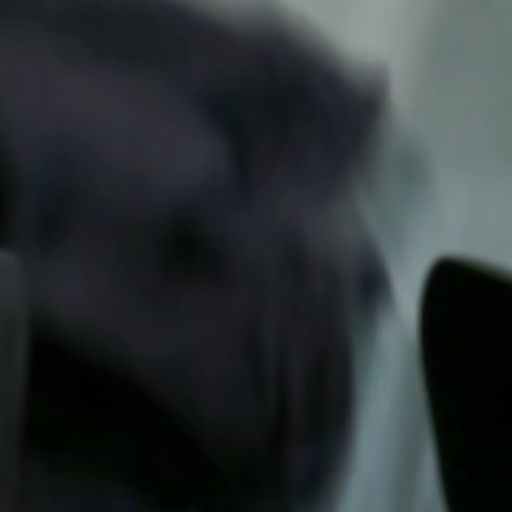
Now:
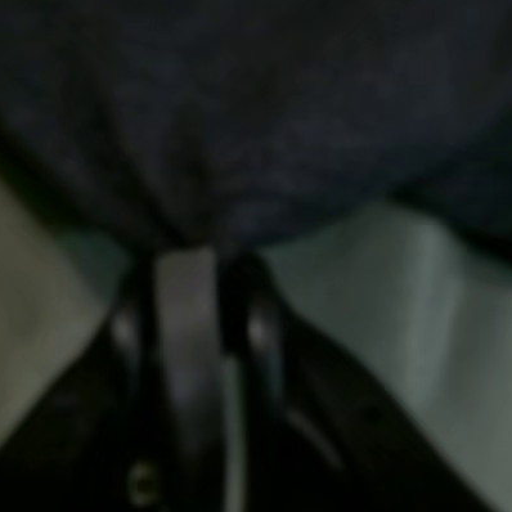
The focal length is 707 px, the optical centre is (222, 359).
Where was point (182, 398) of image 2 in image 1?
moved
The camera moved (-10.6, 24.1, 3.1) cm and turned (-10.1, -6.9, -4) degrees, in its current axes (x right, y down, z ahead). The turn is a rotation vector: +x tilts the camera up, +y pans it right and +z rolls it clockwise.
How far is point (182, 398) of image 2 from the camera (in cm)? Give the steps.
Same point in image 1: it moved, so can't triangulate
Estimated depth ≈ 10.0 cm
